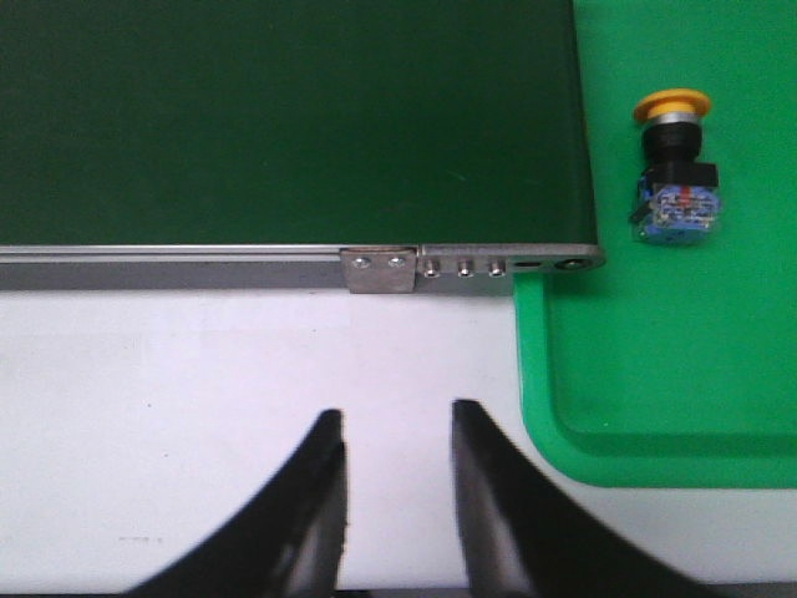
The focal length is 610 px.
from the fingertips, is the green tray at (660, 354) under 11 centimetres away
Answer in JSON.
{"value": false}
